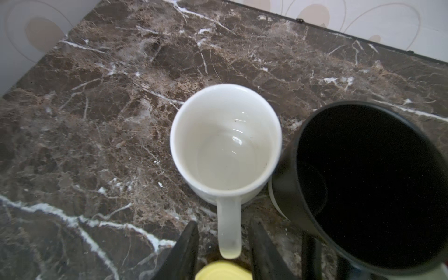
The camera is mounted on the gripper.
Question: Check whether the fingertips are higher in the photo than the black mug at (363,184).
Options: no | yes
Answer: no

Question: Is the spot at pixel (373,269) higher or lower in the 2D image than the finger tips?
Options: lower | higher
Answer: lower

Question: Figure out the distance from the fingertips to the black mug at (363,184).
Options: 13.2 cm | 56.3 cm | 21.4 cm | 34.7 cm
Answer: 13.2 cm

